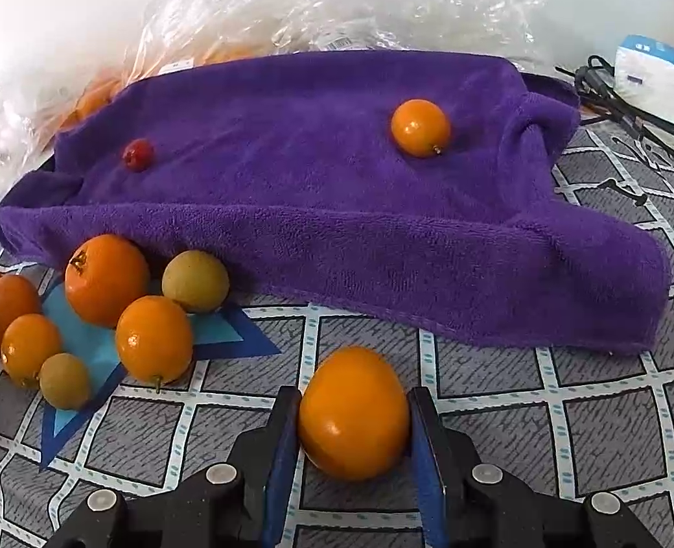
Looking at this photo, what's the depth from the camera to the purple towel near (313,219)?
5.3in
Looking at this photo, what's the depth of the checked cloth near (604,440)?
3.9in
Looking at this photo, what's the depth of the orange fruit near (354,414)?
3.7in
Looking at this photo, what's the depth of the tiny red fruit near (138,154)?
9.5in
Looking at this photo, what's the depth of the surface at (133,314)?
5.2in
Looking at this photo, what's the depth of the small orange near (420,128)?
7.7in
